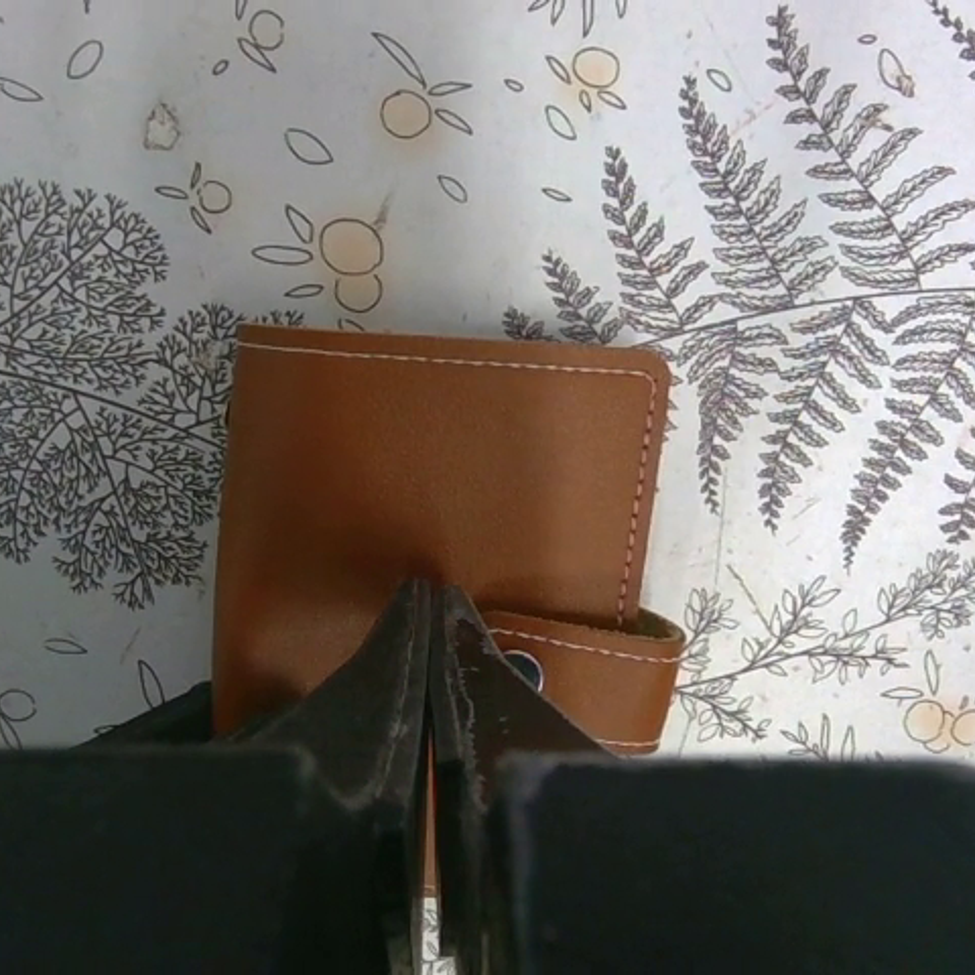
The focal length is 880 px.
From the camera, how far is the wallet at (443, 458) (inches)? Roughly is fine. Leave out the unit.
6
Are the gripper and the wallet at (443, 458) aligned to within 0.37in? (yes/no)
No.
